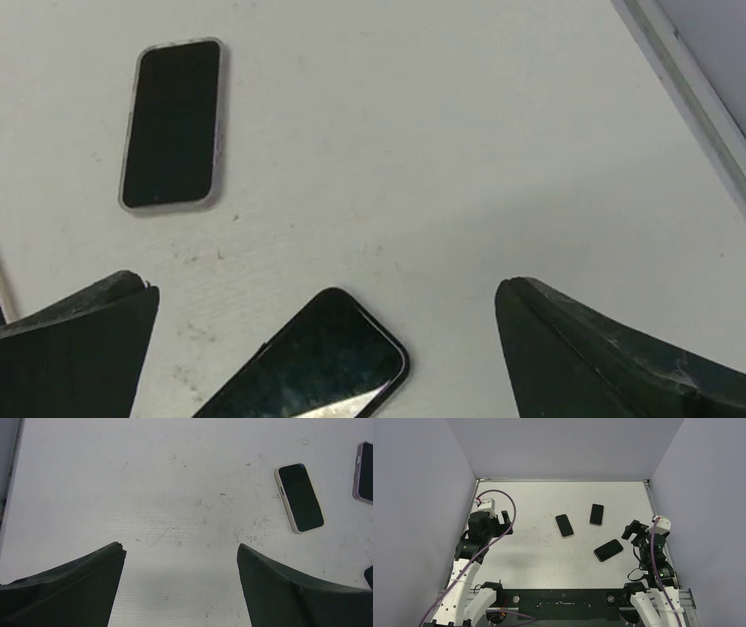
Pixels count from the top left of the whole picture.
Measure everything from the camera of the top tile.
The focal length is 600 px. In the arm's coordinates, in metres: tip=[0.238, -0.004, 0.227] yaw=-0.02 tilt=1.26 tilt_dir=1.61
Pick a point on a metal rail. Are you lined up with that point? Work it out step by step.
Metal rail: pixel (717, 139)
Going straight down, the gripper lands at: (402, 377)
Gap right in the image: about 0.215 m
Gap up in the image: about 0.149 m
Image right, in the arm's axes = (cos(yaw), sin(yaw)) = (cos(-0.02), sin(-0.02)) = (1.000, -0.020)
Image up, in the arm's axes = (-sin(yaw), cos(yaw)) = (0.020, 1.000)
Move = gap right * image right + gap up * image up = 0.215 * (1.000, -0.020) + 0.149 * (0.020, 1.000) = (0.218, 0.145) m
New position = tip + move = (0.238, -0.004) + (0.218, 0.145) = (0.456, 0.141) m
Length of the move = sqrt(0.218^2 + 0.145^2) = 0.262 m
Lined up (within 0.02 m)? 0.262 >= 0.02, so no
